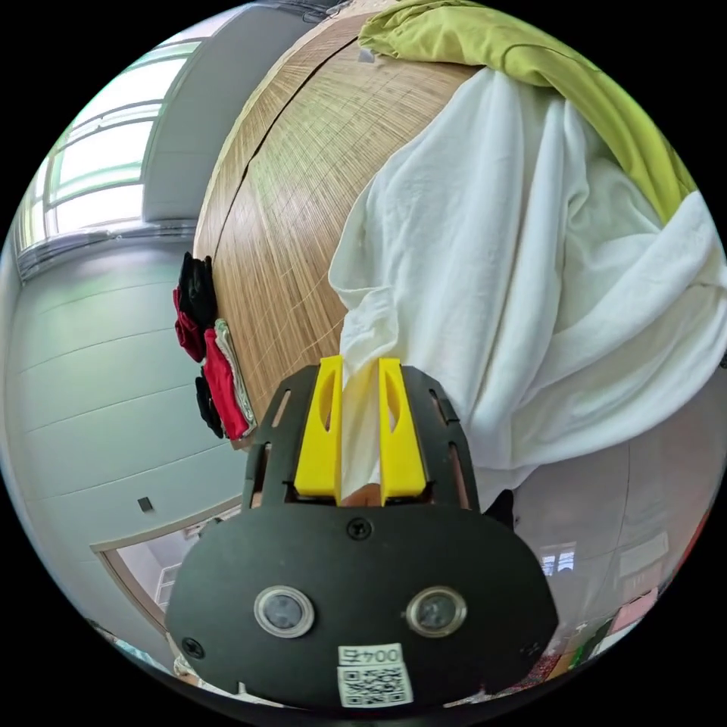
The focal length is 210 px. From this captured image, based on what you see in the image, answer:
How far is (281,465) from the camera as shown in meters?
0.065

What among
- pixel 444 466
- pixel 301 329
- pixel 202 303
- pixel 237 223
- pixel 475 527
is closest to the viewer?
pixel 475 527

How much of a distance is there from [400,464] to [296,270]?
38.8 centimetres

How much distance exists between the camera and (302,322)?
0.373 meters

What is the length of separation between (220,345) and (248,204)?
514 millimetres

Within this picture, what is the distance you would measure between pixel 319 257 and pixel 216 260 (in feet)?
2.930

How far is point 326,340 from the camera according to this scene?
0.335m

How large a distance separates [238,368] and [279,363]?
374mm

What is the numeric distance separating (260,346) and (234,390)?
31.4 centimetres

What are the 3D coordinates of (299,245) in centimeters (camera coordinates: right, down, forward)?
(-12.0, -22.6, 34.0)

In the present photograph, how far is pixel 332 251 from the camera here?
29.0 cm

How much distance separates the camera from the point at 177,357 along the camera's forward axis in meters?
1.645

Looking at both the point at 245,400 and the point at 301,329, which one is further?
the point at 245,400

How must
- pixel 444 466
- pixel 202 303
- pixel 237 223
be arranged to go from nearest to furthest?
pixel 444 466 → pixel 237 223 → pixel 202 303

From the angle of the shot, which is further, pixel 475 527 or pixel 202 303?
pixel 202 303

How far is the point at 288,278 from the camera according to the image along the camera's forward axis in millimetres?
382

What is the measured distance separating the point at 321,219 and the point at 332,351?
0.219 metres

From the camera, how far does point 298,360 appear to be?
0.403 metres

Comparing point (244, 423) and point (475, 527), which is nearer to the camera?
point (475, 527)

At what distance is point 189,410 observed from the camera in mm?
1585

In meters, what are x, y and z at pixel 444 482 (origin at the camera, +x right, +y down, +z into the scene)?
(0.026, 0.037, 0.061)

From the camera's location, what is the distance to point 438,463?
0.067 meters

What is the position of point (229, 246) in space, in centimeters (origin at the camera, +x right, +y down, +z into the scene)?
(-51.7, -47.0, 63.5)
